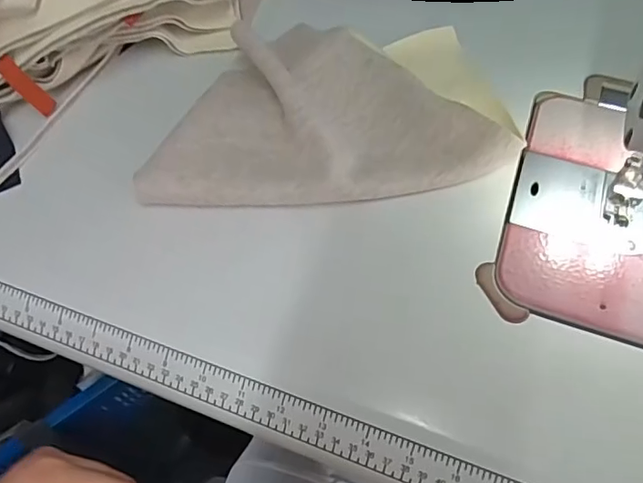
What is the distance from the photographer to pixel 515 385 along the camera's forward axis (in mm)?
292

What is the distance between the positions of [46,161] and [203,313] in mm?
172

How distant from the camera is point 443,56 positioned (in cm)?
40.3

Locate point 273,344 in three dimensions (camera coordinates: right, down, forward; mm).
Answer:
(-28, 61, 302)

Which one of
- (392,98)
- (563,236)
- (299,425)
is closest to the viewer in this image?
(299,425)

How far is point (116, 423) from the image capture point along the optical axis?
80.2 centimetres

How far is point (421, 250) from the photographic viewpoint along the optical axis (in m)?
0.326

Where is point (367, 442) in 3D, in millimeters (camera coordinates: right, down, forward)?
(25, 111, 284)

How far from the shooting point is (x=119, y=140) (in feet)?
1.320

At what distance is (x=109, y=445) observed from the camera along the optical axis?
794 mm

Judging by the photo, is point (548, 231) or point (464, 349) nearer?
point (464, 349)

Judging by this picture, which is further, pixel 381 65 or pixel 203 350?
pixel 381 65

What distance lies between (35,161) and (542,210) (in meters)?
0.356

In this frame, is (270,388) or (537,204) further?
(537,204)

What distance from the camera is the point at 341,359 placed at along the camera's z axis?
0.977 ft

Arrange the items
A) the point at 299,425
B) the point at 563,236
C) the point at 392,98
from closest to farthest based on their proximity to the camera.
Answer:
the point at 299,425 → the point at 563,236 → the point at 392,98

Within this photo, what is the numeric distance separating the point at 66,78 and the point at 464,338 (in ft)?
1.129

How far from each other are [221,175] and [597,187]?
0.251 m

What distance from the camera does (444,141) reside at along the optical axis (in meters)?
0.353

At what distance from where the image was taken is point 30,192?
1.194 feet

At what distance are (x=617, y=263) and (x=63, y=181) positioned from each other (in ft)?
1.252

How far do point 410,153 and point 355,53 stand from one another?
0.092m

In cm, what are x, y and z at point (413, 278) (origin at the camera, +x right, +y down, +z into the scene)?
(5.7, 2.3, 31.9)
